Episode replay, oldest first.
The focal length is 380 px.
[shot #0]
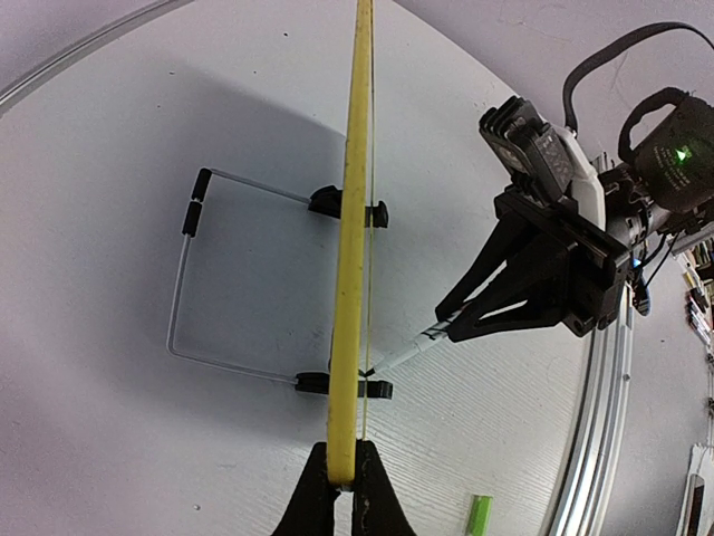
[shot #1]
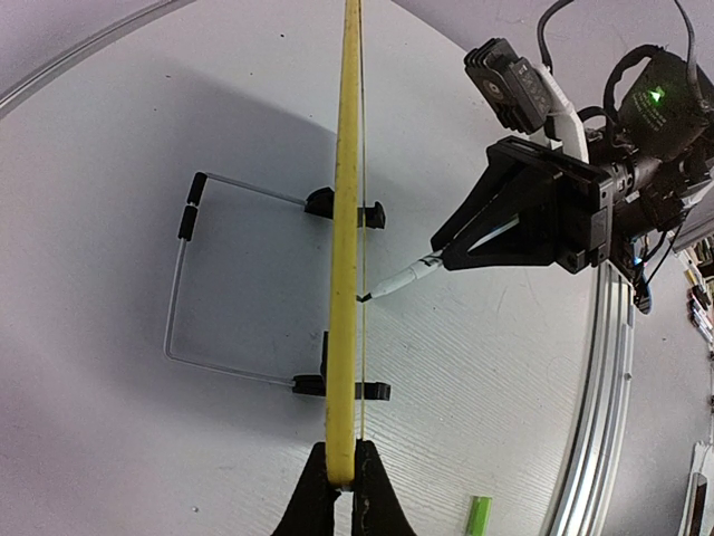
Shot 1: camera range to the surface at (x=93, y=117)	291 millimetres
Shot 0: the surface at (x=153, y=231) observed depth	275 millimetres
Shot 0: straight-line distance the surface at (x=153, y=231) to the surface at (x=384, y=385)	219 millimetres
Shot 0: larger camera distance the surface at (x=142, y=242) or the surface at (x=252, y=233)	the surface at (x=252, y=233)
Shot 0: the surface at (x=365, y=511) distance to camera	62 millimetres
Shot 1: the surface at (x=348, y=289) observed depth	80 millimetres
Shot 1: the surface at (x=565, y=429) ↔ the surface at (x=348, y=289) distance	411 millimetres
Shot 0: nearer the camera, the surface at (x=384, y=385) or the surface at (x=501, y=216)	the surface at (x=501, y=216)
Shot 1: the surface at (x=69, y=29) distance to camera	312 millimetres
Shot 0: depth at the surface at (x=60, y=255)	236 millimetres
